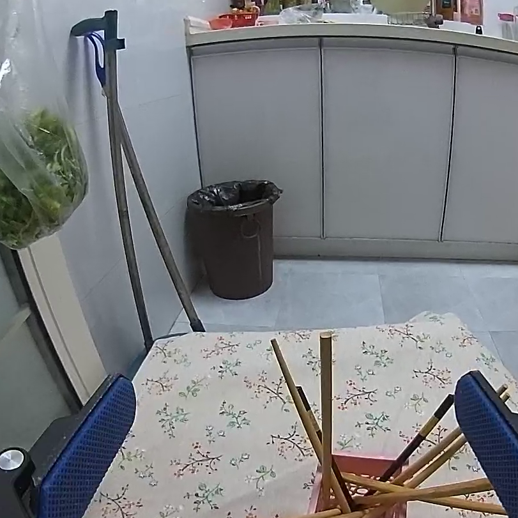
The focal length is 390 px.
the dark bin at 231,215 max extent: 36.8 cm
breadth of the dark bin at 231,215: 23.0 cm
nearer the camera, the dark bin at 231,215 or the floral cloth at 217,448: the floral cloth
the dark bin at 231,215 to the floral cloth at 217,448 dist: 70.9 cm
